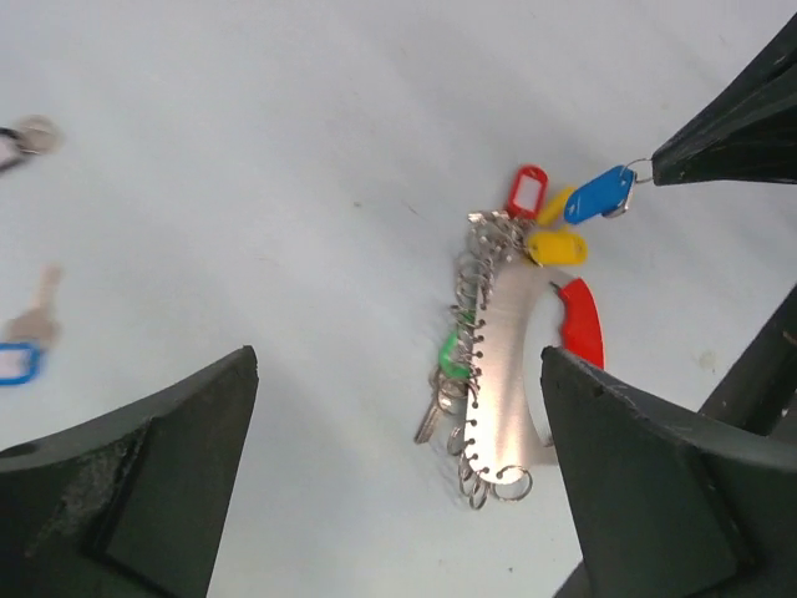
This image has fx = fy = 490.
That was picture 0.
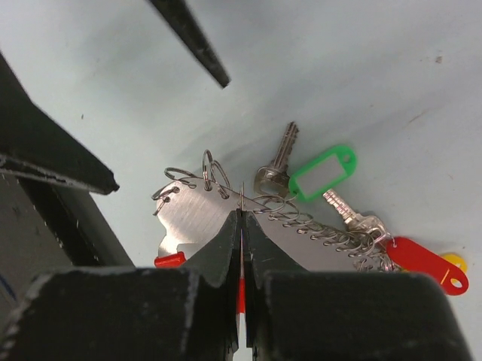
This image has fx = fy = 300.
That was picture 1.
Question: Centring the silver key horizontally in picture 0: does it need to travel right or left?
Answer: right

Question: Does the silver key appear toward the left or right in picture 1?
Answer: right

